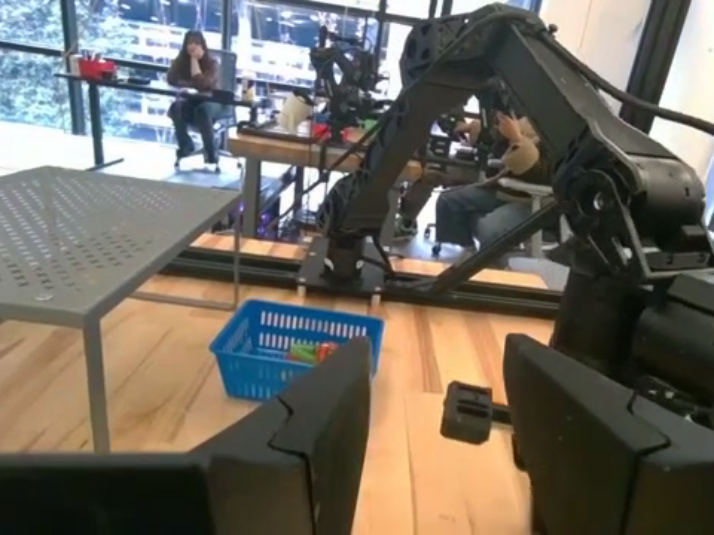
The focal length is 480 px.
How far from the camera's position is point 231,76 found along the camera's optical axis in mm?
3746

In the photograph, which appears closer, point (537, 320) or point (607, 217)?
point (607, 217)

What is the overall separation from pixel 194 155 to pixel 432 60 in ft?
12.581

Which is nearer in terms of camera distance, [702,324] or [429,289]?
[702,324]

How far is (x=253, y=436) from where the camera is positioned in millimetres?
62

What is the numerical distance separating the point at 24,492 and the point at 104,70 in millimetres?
4346

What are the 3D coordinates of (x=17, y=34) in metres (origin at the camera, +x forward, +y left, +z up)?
(3.884, 2.563, 1.766)

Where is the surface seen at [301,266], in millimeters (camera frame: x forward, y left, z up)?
(748, 83, 1)

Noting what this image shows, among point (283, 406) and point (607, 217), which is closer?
point (283, 406)

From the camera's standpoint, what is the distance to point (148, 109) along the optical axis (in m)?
3.891

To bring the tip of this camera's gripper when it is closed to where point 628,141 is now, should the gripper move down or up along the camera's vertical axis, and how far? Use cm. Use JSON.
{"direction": "up", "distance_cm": 9.8}

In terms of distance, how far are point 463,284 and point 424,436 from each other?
13.12 inches

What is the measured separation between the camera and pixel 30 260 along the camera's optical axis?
34.9 cm

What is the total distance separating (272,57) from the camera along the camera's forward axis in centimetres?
373.8

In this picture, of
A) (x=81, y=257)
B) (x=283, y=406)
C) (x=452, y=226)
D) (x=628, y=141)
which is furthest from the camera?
(x=452, y=226)

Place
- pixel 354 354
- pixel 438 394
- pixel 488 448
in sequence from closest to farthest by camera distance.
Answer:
1. pixel 354 354
2. pixel 488 448
3. pixel 438 394

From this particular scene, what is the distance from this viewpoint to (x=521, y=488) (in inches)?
15.56

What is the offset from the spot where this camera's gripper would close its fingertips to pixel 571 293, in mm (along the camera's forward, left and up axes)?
(192, -119, 3)

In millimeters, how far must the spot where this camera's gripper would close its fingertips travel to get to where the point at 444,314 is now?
592

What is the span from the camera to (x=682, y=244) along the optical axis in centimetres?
27.4

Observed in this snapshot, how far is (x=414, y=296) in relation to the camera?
711mm

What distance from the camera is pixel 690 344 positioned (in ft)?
0.761

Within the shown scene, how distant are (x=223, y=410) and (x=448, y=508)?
0.718ft

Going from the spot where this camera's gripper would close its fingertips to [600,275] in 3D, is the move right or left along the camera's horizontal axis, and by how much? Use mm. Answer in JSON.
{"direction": "right", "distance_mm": 127}

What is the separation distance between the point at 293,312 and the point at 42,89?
175.43 inches

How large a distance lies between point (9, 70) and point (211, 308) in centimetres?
445.4

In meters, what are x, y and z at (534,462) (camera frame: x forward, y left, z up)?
(0.086, -0.033, -0.036)
